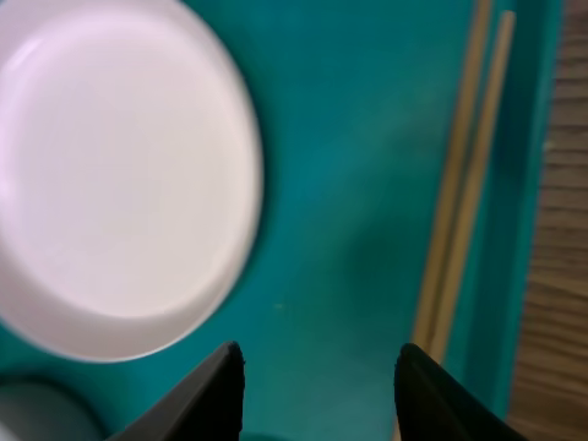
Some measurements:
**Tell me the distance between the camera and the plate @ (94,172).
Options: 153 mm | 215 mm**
215 mm

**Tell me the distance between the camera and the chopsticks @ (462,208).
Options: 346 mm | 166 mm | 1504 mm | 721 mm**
166 mm

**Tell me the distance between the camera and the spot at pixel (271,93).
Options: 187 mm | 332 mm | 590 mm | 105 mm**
187 mm

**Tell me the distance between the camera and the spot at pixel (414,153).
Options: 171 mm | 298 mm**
171 mm

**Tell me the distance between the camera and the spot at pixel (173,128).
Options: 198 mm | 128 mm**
198 mm

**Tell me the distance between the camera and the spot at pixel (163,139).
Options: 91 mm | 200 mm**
200 mm

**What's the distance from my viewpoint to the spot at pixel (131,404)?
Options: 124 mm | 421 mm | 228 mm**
228 mm

